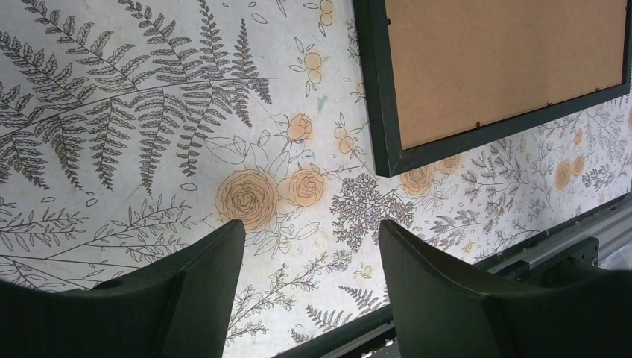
Q1. Estimate, in the real 3D scene, the distance from the surface at column 100, row 137 to the surface at column 451, row 80. I need it in inches. Answer in JSON.
A1. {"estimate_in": 9.7}

Q2. Is the surface at column 557, row 253 nearer to the camera than the surface at column 494, row 21, or the other way round? Answer in JSON.
A2. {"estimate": "surface at column 494, row 21"}

Q3. Estimate the true distance between the surface at column 494, row 21 and the surface at column 125, row 247. I need it in inches. Answer in JSON.
A3. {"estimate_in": 13.1}

Q4. How far does the camera sit from the surface at column 125, row 247? I need it in inches. Answer in JSON.
A4. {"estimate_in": 6.6}

